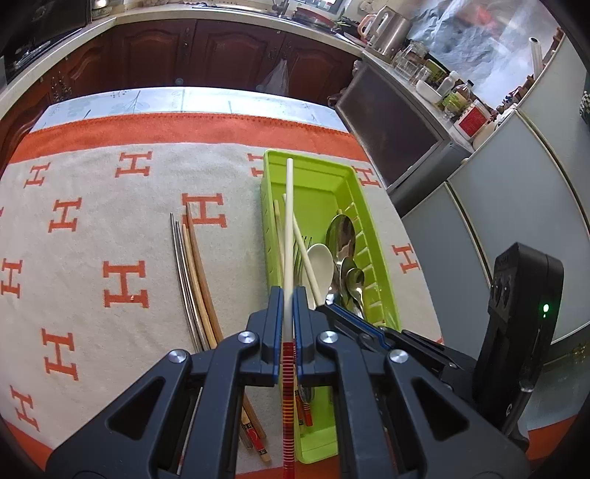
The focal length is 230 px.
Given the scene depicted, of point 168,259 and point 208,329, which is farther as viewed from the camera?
point 168,259

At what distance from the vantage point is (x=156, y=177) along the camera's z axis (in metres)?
0.23

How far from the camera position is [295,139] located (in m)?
0.34

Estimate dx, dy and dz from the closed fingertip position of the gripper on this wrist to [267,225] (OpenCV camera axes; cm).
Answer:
(-2.0, -4.1, 8.4)

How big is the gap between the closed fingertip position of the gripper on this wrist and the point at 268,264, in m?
0.09

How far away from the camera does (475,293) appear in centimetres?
43.2

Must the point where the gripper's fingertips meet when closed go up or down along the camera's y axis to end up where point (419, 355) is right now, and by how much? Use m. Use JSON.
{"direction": "down", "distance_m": 0.051}

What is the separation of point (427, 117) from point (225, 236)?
2.291 ft

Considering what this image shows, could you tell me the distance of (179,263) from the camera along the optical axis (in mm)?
190

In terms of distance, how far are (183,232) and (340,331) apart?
16.7 cm

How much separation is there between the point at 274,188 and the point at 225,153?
0.08 m

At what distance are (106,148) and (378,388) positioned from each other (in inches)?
14.11

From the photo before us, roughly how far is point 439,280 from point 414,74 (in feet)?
2.69

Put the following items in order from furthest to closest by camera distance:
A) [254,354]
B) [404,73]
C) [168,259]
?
1. [404,73]
2. [168,259]
3. [254,354]

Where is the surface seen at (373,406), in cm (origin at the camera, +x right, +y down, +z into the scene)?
(2.3, 4.8, 4.5)

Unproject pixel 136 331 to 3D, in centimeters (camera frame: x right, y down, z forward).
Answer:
(-13.0, 8.5, 14.7)

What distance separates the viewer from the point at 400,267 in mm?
284

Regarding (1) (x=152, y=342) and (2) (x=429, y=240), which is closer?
(1) (x=152, y=342)

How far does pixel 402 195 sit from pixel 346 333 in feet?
2.32

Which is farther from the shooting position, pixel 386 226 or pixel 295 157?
pixel 386 226

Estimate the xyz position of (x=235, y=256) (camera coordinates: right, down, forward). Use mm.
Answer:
(-51, 24, 216)

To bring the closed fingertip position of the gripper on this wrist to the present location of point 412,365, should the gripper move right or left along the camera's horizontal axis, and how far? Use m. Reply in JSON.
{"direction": "right", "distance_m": 0.041}

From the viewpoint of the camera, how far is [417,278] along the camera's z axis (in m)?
0.29

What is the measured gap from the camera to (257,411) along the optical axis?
0.484 feet

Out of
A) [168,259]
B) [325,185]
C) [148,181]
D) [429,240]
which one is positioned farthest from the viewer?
[429,240]

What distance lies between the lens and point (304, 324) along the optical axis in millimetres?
90

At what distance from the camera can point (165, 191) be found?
221 mm
